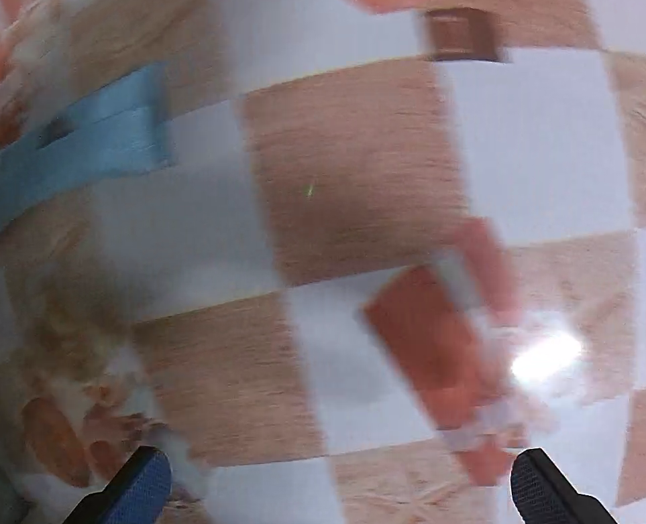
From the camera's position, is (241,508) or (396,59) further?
(241,508)

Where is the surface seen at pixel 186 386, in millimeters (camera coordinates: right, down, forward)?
(-52, 45, 144)

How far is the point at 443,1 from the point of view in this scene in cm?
9.8

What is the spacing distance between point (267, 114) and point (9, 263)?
5.19 inches

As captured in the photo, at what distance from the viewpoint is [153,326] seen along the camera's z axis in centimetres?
14.0

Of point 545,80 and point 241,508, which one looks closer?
point 545,80

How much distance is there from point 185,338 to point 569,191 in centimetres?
13.5

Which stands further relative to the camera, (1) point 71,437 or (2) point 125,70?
(1) point 71,437

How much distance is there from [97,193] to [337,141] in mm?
84

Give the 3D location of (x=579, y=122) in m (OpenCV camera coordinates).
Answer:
(0.074, -0.045, 0.101)

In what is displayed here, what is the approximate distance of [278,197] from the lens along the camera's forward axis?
0.124 metres

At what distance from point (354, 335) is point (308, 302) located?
1.9cm

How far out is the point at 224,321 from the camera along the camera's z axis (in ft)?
0.444

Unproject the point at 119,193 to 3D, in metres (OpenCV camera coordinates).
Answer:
(-0.069, -0.026, 0.129)

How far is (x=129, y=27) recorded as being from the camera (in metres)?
0.112

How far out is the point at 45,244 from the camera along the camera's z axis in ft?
0.460

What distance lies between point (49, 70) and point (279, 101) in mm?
93

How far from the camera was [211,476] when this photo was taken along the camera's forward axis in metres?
0.153

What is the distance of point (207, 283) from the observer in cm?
13.3

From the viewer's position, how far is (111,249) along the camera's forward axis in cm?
13.5

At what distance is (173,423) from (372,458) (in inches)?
3.20
